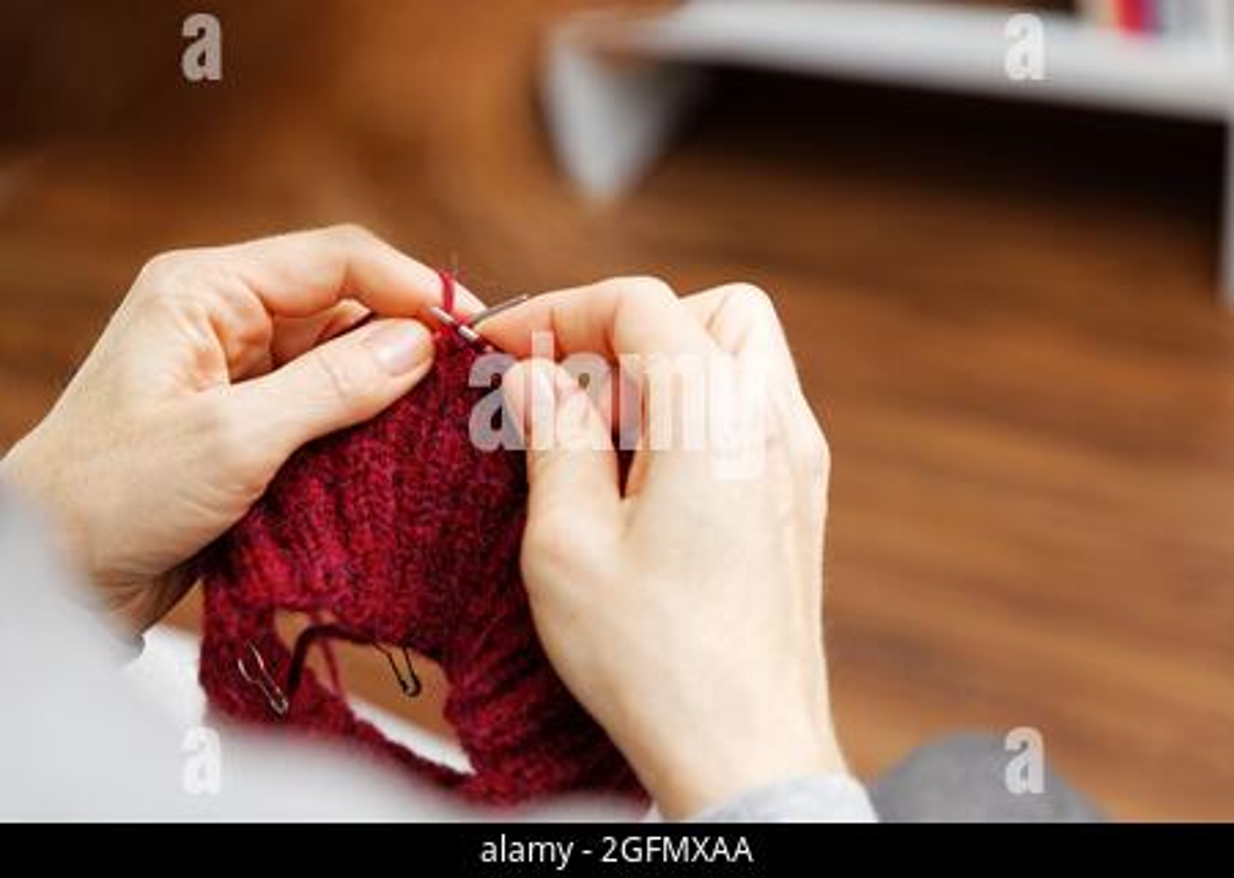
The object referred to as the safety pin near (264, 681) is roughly 21mm long.
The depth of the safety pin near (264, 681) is 741mm.
